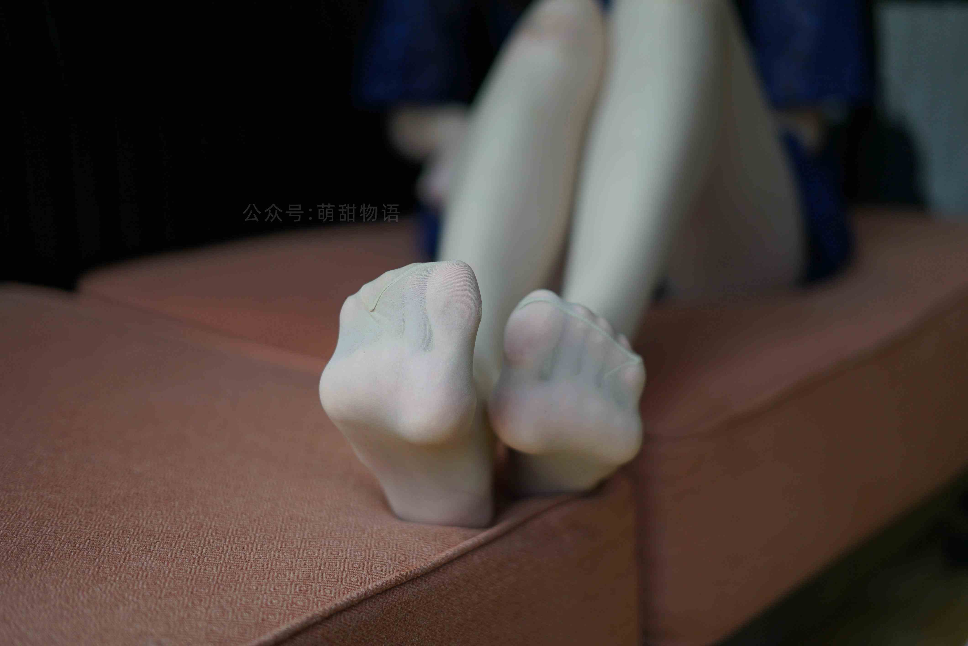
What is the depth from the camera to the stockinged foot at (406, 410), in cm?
76.5
